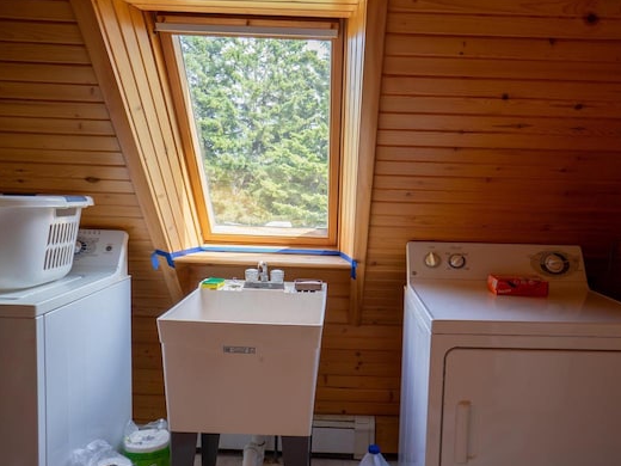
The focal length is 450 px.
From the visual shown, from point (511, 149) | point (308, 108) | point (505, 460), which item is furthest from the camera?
point (308, 108)

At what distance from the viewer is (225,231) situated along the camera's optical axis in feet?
7.99

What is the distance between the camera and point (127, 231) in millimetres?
2140

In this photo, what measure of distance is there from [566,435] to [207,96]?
1883 mm

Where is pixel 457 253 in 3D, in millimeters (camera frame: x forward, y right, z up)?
(1973, 653, -92)

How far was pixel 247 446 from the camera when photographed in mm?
1746

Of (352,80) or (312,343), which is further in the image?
(352,80)

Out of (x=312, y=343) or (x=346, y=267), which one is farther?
(x=346, y=267)

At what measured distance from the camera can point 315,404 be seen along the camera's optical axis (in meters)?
2.48

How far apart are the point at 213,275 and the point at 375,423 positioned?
117 cm

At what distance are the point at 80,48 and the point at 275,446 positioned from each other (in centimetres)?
197

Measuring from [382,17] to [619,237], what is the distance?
1.49 m

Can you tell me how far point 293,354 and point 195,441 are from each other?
0.49 m

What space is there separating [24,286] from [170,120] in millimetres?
862

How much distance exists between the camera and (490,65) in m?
1.44

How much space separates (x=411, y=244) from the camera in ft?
6.53

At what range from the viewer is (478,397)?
4.51ft

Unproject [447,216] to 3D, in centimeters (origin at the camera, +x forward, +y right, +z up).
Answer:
(193, 59, 7)

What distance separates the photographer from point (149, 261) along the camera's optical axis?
224 cm

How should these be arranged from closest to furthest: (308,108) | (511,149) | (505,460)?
(505,460)
(511,149)
(308,108)

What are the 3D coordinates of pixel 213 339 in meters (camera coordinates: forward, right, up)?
(1.50, -0.31, -0.35)

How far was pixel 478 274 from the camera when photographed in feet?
6.39
